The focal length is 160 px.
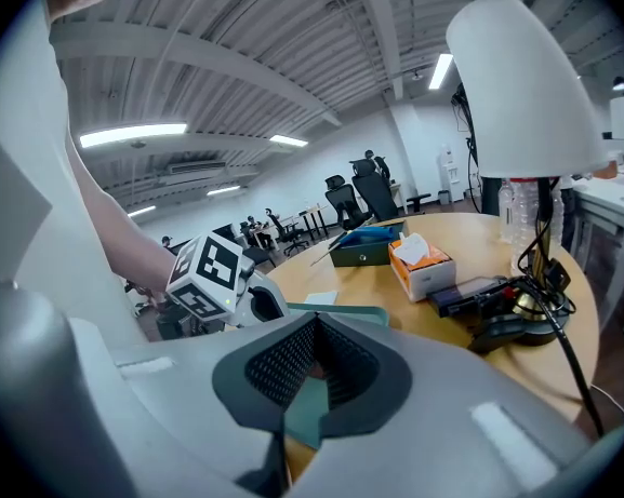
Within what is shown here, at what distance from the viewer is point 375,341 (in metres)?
0.072

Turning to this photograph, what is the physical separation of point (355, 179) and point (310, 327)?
1.291 metres

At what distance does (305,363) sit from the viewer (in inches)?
3.76

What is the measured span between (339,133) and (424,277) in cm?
417.8

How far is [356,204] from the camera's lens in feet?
7.427

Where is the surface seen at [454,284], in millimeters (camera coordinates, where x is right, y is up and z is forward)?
(263, -72, 243)

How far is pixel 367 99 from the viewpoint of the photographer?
8.949ft

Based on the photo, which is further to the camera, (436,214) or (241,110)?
(241,110)

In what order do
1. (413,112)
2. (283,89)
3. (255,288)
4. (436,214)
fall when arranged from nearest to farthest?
(255,288) → (436,214) → (283,89) → (413,112)

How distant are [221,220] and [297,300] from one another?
5154mm

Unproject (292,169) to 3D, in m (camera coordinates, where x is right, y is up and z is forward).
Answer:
(-0.552, 2.184, 4.168)

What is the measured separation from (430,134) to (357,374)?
420.4 cm

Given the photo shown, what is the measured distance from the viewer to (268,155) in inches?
168.56

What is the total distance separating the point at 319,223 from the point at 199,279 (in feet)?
13.530

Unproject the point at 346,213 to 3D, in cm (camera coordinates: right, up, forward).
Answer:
(51.6, 53.1, 236.7)

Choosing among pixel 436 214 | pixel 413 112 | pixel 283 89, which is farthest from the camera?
pixel 413 112

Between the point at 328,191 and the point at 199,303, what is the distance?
2375 millimetres

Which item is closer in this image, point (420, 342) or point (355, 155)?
point (420, 342)

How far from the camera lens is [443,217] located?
21.59 inches

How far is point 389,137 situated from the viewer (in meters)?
2.920

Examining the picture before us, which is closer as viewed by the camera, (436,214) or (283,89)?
(436,214)

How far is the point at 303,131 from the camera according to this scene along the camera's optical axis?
354.7cm

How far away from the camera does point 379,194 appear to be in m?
1.303
